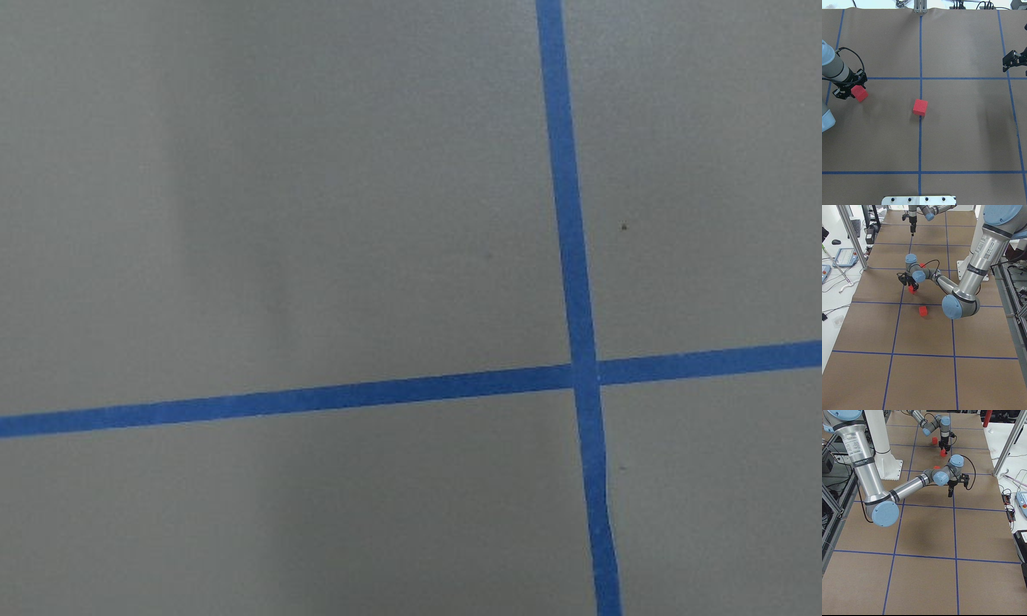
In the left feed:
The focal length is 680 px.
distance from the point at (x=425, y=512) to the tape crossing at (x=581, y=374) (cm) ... 8.8
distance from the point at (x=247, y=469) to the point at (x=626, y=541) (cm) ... 16.3
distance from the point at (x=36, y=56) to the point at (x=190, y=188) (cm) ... 9.7
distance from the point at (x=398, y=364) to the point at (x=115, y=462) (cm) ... 13.8
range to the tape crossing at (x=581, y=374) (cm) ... 27.6
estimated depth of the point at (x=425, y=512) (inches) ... 11.3
